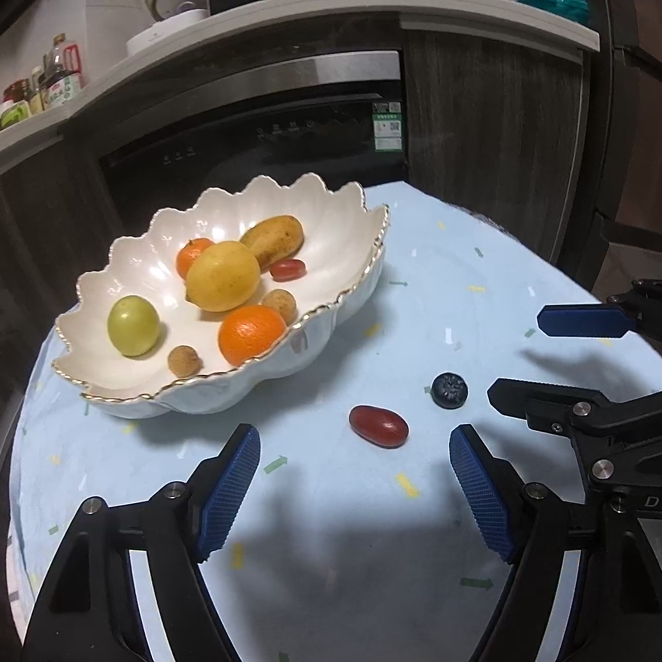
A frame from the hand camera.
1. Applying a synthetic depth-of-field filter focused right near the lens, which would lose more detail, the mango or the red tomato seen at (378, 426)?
The mango
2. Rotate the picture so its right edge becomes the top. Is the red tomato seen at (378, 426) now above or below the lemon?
Above
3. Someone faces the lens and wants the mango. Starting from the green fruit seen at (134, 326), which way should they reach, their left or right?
Left
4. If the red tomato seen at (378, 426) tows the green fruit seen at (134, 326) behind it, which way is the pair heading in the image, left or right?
Right
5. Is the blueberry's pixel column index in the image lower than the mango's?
No
